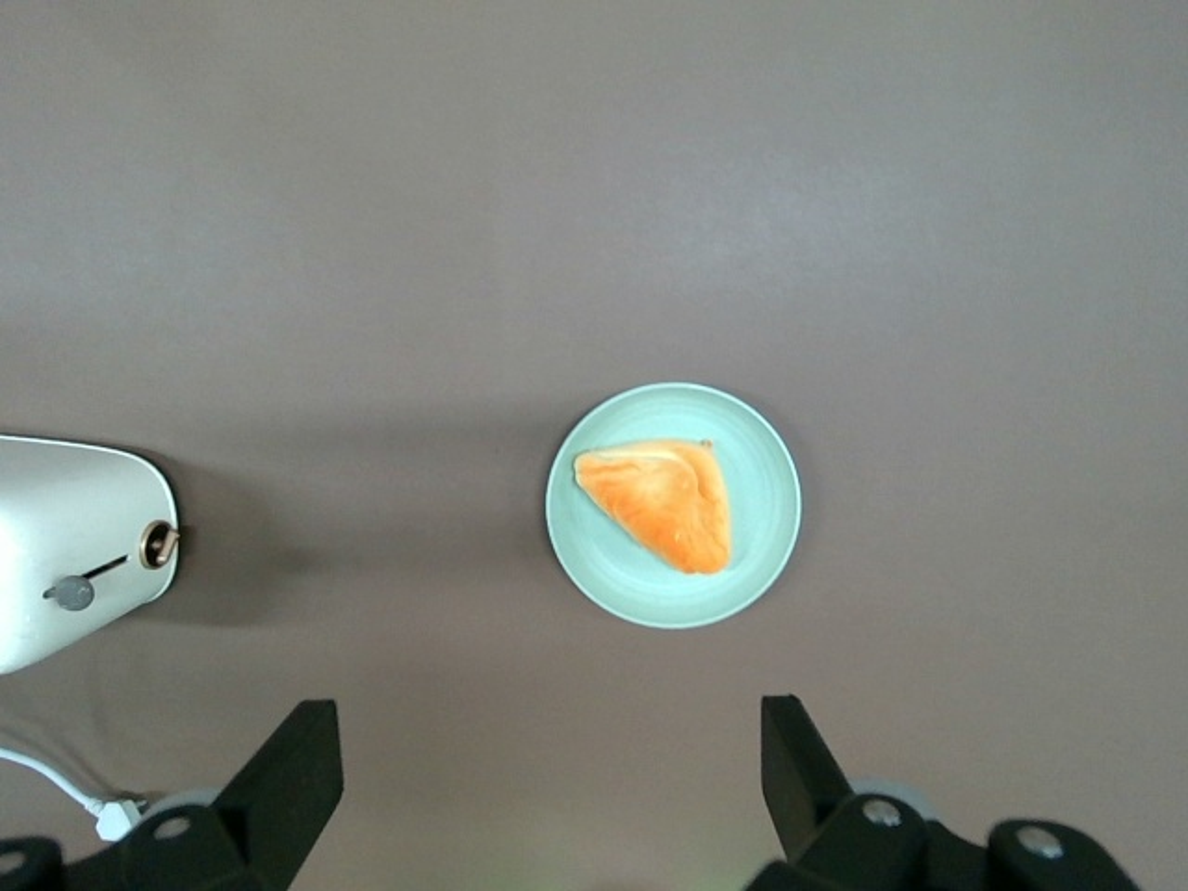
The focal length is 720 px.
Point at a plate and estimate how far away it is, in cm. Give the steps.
Location: (613, 570)
Edge pixels: (546, 505), (800, 505)
Apparent size = 800 - 546 = 254 px
Actual size ~ 20.3 cm
Depth = focal length * actual size / apparent size = 720 * 20.3 / 254 = 57.5 cm
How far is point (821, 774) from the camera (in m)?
0.108
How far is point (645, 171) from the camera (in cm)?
54.5
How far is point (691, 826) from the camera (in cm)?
64.3
